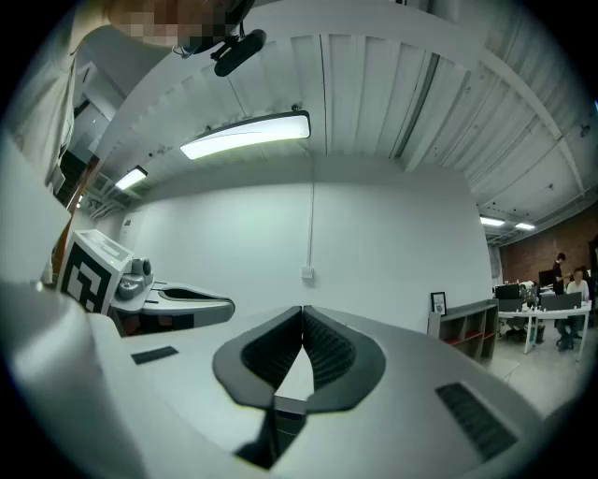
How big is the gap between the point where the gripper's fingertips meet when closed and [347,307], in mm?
1028

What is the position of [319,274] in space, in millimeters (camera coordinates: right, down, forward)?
(140, 282, 1061)

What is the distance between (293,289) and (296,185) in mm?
954

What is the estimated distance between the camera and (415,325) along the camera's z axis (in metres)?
0.813

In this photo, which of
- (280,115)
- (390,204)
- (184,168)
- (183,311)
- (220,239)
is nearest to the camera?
(183,311)

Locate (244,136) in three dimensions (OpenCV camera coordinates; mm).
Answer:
(-427, -770, 893)

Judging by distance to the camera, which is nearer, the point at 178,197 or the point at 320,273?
the point at 320,273

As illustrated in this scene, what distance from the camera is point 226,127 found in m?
0.830

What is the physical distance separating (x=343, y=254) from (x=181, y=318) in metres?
1.074

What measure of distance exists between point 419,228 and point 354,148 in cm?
102.7

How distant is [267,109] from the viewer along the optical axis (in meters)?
0.980

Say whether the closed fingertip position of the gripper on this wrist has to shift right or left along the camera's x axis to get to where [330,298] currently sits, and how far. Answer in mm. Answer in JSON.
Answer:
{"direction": "right", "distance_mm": 227}

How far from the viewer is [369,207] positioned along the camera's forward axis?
1158mm

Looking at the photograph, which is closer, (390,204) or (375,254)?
(375,254)

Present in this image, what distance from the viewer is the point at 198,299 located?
0.459 feet

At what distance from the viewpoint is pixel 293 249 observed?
3.783 ft

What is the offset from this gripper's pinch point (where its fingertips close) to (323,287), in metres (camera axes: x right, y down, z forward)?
(0.180, 0.323, 0.920)

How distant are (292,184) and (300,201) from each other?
0.218m

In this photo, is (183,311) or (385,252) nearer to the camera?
(183,311)

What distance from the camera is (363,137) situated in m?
1.160

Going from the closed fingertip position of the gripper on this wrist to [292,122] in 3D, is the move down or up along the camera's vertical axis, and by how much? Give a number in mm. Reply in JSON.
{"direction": "up", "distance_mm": 822}

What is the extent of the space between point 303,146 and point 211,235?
1344 mm

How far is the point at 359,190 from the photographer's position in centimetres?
122.1

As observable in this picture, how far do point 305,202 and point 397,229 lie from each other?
84.5 cm

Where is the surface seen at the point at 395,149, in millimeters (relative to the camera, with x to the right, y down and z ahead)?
(1011, -946, 1195)

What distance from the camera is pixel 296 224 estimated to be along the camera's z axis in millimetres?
1213

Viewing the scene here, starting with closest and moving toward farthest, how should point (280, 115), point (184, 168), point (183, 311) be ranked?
point (183, 311) < point (280, 115) < point (184, 168)
